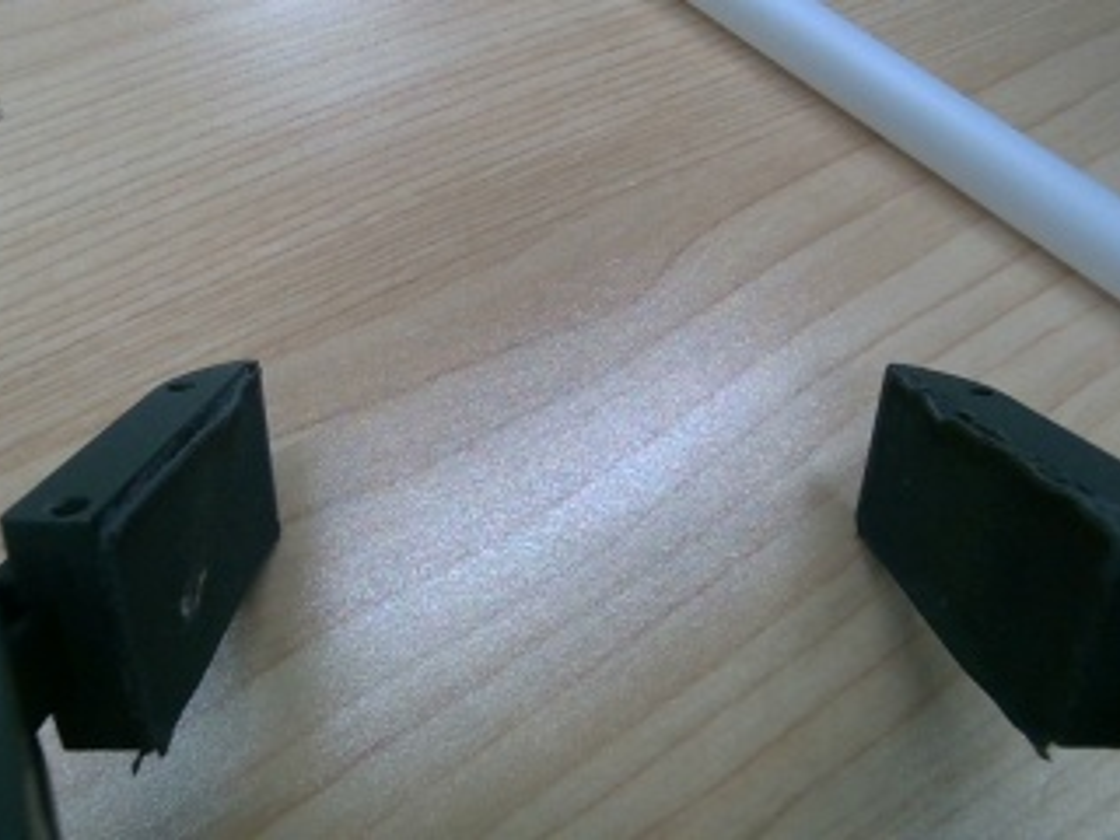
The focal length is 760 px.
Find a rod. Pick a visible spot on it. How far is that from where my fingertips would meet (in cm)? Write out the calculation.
Where the fingertips would meet: pixel (554, 387), depth: about 10.8 cm
Rod: pixel (1006, 173), depth: about 12.3 cm
Forward = object depth - fingertip depth = 12.3 - 10.8 = 1.5 cm
Right of the fingertips: about 7.5 cm
Down from the fingertips: about -3.6 cm
Total distance = sqrt(forward^2 + right^2 + down^2) = sqrt(1.5^2 + 7.5^2 + (-3.6)^2) = 8.5 cm
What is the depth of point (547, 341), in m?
0.115
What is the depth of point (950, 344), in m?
0.115
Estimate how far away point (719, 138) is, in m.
0.132
